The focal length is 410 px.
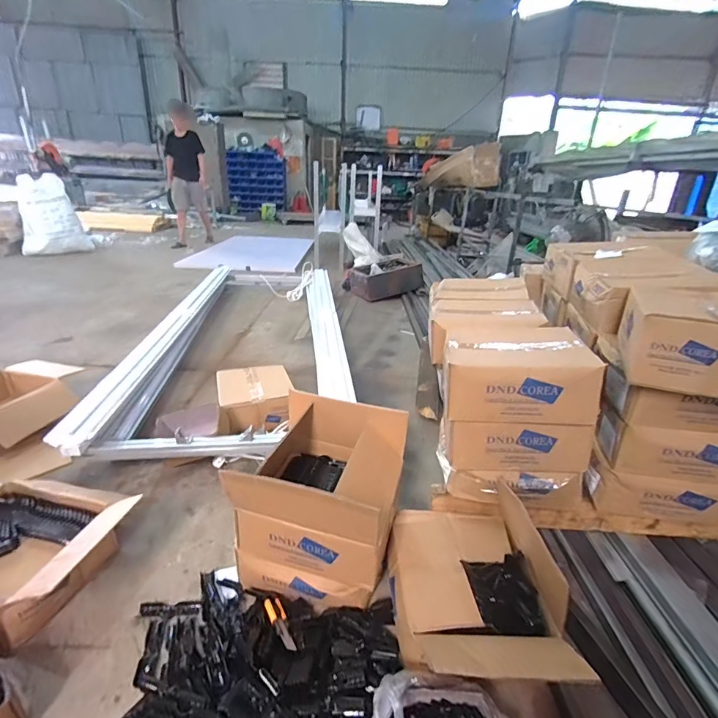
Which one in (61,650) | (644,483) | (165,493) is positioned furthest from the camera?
(165,493)

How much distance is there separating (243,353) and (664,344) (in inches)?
78.27

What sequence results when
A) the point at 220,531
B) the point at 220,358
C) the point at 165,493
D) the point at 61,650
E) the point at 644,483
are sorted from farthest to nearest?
the point at 220,358, the point at 165,493, the point at 220,531, the point at 644,483, the point at 61,650

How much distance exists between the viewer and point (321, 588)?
86.6cm

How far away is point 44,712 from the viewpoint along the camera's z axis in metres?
0.72

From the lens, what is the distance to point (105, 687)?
2.498 ft

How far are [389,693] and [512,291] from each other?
120.8 cm

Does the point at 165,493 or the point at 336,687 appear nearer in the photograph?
the point at 336,687

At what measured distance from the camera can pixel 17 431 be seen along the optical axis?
139.3 cm

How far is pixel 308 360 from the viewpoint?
2308mm

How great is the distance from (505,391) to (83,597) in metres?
1.02

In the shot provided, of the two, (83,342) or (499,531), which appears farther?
(83,342)

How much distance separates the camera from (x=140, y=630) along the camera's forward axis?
2.826 feet

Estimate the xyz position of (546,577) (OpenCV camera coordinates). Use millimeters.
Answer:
(362, 423, 779)

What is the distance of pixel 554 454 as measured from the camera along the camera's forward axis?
92.1 cm

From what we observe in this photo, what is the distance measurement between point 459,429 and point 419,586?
340 millimetres

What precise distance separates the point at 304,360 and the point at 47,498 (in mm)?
1397

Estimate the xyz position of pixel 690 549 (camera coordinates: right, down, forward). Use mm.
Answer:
(844, 487, 1022)

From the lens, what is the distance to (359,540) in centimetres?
76.4

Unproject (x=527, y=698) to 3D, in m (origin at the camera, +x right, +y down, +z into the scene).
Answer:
(0.314, 0.634, 0.748)

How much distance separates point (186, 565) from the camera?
101.8 cm

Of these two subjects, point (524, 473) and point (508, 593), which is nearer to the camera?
point (508, 593)

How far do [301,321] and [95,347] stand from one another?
3.799ft
